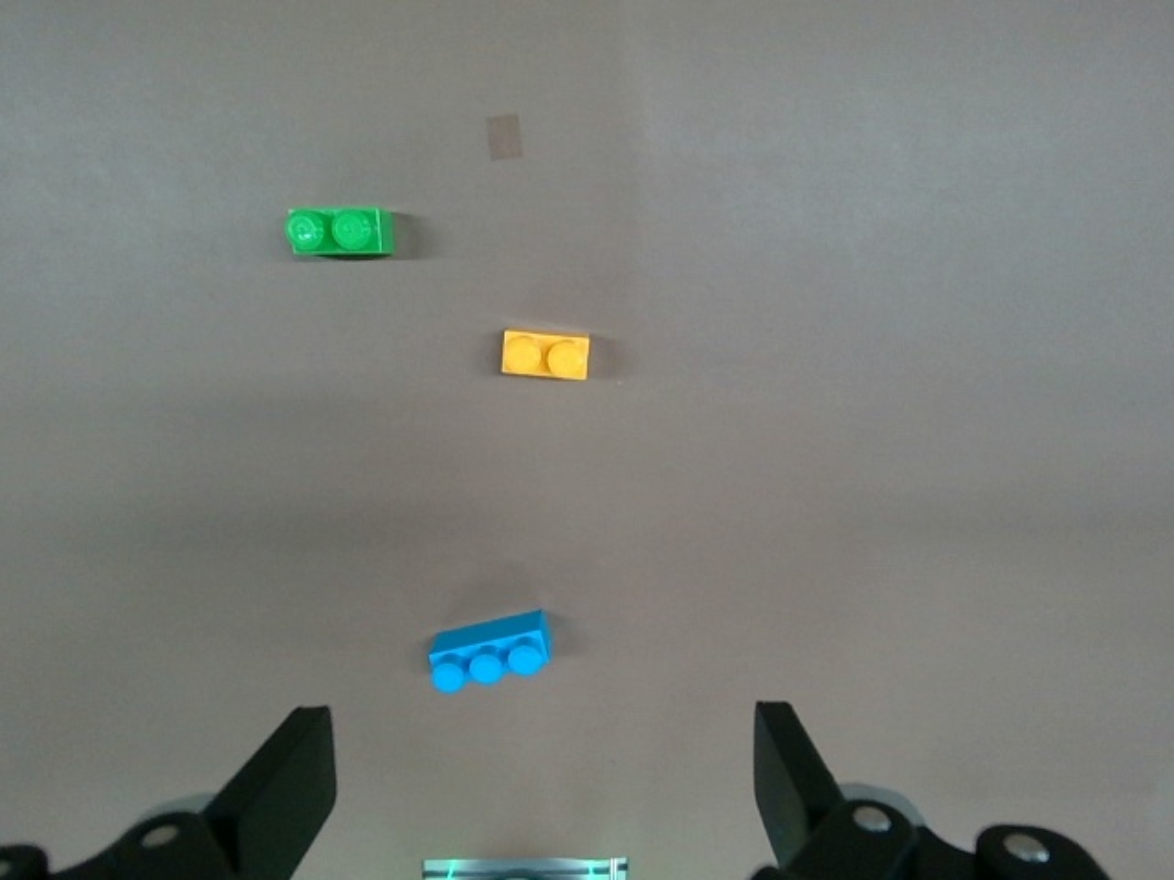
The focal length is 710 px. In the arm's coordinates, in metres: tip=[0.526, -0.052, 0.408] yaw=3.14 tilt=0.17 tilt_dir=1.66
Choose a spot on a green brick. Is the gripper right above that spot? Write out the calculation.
Green brick: at (316, 230)
Where the gripper would land: (570, 393)
Error right in the picture ≈ -0.169 m
Error up in the picture ≈ 0.127 m
Picture right, in the arm's axes = (cos(yaw), sin(yaw)) = (cos(3.14), sin(3.14)) = (-1.000, 0.002)
Picture up, in the arm's axes = (-sin(yaw), cos(yaw)) = (-0.002, -1.000)
Move = error right × picture right + error up × picture up = -0.169 × (-1.000, 0.002) + 0.127 × (-0.002, -1.000) = (0.169, -0.127) m
Target = tip + move = (0.526, -0.052) + (0.169, -0.127) = (0.695, -0.179) m
Length of the move = √(0.169² + (-0.127)²) = 0.211 m
Lined up (within 0.02 m)? 0.211 ≥ 0.02, so no
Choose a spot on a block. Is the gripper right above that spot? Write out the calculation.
Block: at (479, 651)
Where the gripper would land: (570, 393)
Error right in the picture ≈ -0.079 m
Error up in the picture ≈ -0.202 m
Picture right, in the arm's axes = (cos(yaw), sin(yaw)) = (cos(3.14), sin(3.14)) = (-1.000, 0.002)
Picture up, in the arm's axes = (-sin(yaw), cos(yaw)) = (-0.002, -1.000)
Move = error right × picture right + error up × picture up = -0.079 × (-1.000, 0.002) + (-0.202) × (-0.002, -1.000) = (0.079, 0.202) m
Target = tip + move = (0.526, -0.052) + (0.079, 0.202) = (0.605, 0.150) m
Length of the move = √(0.079² + 0.202²) = 0.217 m
Lined up (within 0.02 m)? 0.217 ≥ 0.02, so no
